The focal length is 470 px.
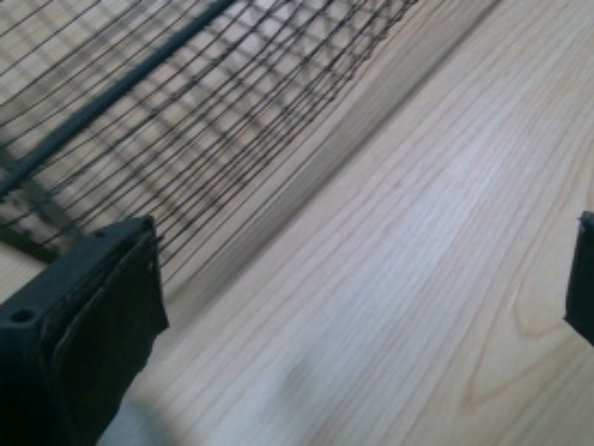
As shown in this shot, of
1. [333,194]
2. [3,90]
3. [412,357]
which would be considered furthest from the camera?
[3,90]

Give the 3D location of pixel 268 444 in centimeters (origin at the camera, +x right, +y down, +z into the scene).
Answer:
(-0.9, 7.1, 15.4)

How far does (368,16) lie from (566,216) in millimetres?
130

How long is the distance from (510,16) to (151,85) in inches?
6.79

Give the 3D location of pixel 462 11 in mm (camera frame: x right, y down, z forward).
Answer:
(78, -99, 215)

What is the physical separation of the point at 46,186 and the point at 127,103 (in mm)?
53

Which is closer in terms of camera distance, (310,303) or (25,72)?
(310,303)

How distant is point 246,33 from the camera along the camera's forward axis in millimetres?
226

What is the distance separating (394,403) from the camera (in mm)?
152

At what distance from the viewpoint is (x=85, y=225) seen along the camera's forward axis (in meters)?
0.202

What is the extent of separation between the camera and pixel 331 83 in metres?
0.210

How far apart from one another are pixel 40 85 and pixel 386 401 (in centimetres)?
22.4

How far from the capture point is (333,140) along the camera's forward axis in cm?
19.8

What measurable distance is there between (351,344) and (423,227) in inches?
2.02

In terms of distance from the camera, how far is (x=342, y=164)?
0.633 ft

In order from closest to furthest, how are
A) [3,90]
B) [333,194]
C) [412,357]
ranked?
[412,357] → [333,194] → [3,90]

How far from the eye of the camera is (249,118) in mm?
211

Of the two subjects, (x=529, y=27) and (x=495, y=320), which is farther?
(x=529, y=27)

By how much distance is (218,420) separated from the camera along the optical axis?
16.0 cm

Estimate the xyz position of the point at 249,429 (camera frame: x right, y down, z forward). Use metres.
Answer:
(-0.015, 0.068, 0.157)

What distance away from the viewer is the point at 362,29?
0.218 m

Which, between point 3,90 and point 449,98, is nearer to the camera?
point 449,98

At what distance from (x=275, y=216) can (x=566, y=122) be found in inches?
4.83
